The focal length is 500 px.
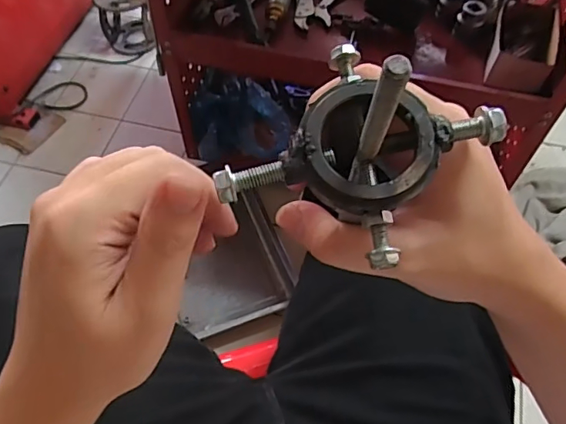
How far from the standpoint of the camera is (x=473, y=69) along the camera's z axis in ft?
2.926

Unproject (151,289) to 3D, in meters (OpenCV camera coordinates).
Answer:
(-0.046, 0.027, 0.173)

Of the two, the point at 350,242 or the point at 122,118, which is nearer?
the point at 350,242

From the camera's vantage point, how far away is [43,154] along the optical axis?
3.831 feet

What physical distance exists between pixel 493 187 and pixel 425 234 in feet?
0.113

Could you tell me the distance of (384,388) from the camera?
1.352 ft

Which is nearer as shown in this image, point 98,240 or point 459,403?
point 98,240

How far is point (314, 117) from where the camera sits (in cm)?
18.1

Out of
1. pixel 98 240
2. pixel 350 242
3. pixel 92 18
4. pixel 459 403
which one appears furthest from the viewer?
pixel 92 18

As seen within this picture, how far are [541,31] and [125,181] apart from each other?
83.7cm

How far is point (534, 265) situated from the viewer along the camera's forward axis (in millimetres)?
221

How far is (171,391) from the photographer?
41.8cm

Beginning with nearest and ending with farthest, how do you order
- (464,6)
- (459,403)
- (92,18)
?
(459,403)
(464,6)
(92,18)

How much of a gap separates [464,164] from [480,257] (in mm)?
39

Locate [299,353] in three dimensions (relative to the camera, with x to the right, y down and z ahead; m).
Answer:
(0.015, 0.130, 0.463)

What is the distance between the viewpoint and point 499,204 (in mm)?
207

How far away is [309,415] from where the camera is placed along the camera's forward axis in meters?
0.410

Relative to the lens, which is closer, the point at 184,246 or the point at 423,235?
the point at 184,246

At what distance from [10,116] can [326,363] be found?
1083 millimetres

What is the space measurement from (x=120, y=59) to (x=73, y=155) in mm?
323

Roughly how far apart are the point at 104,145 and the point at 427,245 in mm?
1131

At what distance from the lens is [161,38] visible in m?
0.839

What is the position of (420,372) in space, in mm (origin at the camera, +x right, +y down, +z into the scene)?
(109, 128, 408)
